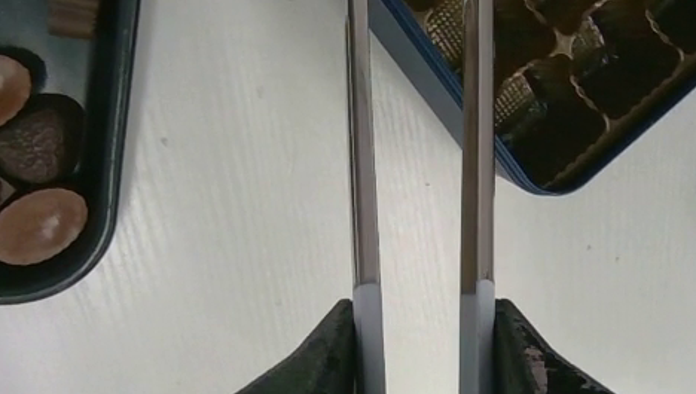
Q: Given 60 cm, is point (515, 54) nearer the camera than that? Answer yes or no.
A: Yes.
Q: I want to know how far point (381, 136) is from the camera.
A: Roughly 29.1 cm.
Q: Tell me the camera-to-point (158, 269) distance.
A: It's roughly 28.6 cm from the lens.
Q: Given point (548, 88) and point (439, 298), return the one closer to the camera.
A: Point (548, 88) is closest.
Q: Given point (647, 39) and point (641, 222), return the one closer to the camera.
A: Point (647, 39) is the nearer one.
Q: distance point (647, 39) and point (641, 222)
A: About 11.1 cm.
